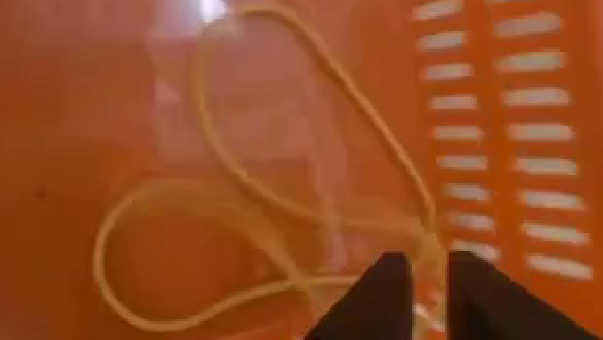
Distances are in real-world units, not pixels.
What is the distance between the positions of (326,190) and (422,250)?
0.03 metres

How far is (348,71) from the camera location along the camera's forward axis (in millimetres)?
157

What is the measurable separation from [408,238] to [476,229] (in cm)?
1.7

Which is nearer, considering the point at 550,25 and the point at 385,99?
the point at 550,25

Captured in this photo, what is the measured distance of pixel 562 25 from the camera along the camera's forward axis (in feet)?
0.40

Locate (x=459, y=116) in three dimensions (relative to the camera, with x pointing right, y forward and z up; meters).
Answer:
(0.037, 0.152, 0.012)

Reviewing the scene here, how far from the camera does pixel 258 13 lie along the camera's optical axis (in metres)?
0.15

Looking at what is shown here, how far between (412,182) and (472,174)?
1.6 centimetres

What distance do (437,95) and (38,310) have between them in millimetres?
98

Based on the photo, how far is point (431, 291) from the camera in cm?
16.3

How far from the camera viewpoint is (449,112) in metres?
0.16

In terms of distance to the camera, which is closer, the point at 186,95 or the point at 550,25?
the point at 550,25

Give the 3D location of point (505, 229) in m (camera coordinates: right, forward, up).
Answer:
(0.046, 0.148, -0.014)

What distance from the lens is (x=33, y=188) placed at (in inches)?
5.42

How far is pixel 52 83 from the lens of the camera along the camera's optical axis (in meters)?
0.14

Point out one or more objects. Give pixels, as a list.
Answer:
- yellow band [239,174]

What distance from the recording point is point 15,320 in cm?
13.9
